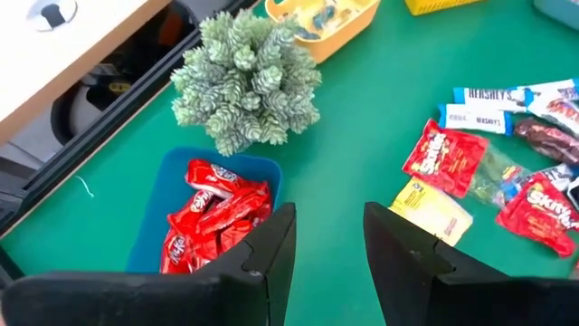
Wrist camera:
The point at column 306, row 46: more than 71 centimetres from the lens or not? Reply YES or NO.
NO
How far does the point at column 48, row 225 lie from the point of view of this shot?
35.3 centimetres
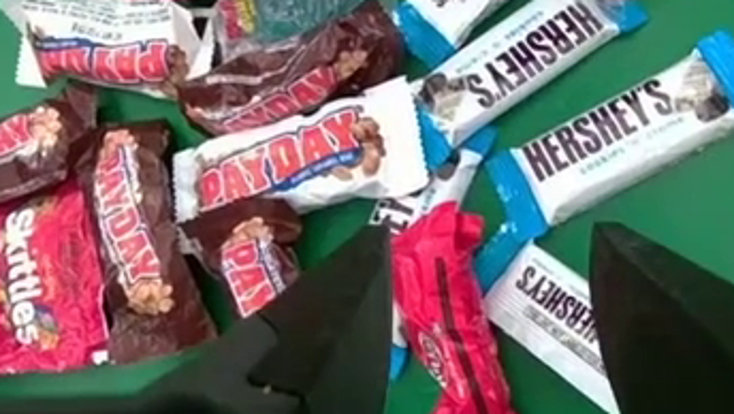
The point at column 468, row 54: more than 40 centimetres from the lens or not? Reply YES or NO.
NO
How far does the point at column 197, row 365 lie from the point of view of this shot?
6.7 centimetres
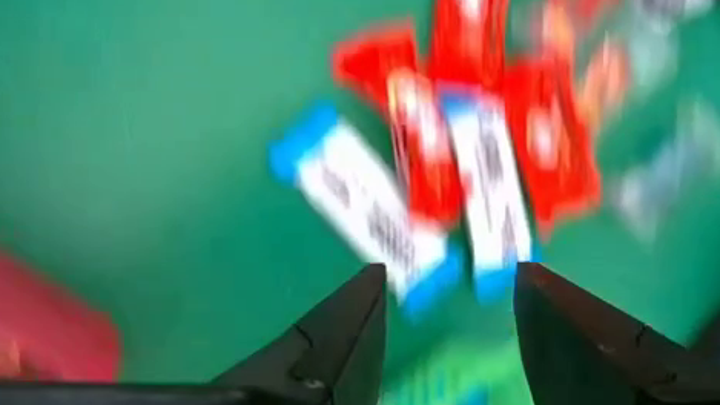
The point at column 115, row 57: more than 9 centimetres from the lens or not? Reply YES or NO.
YES
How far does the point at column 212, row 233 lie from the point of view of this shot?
21.0 centimetres
